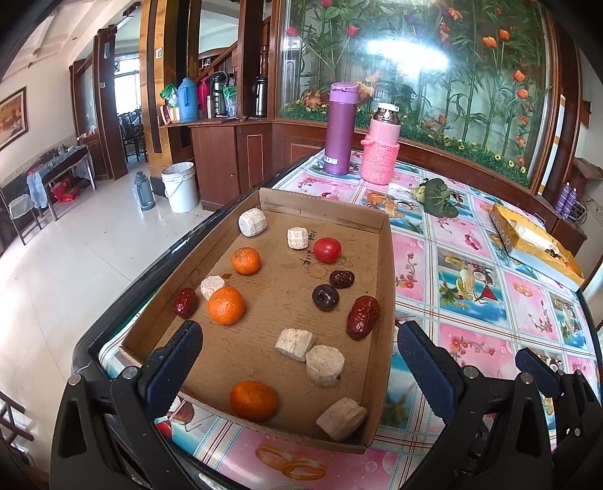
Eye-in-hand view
Prompt: Can you tell me if the cardboard tray located at (384, 264) is right or left of the pale chunk located at (211, 286) in this shot?
Response: right

Prompt: Which horizontal direction does the pale chunk located at (211, 286) take toward the dark plum located at (326, 297) in this image, right or left?
Response: right

Prompt: In the wrist camera image, does the largest located at (362, 316) need to be moved right or left to be at the pale chunk located at (211, 286)?
Response: left

Prompt: In the camera's frame, what displacement brings the largest located at (362, 316) to where the cherry tomato located at (327, 249) is? Give left/right, up/down and forward/back. I need it in cm. A rough figure will do.
Response: 2 cm to the left, 6 cm up, 7 cm forward

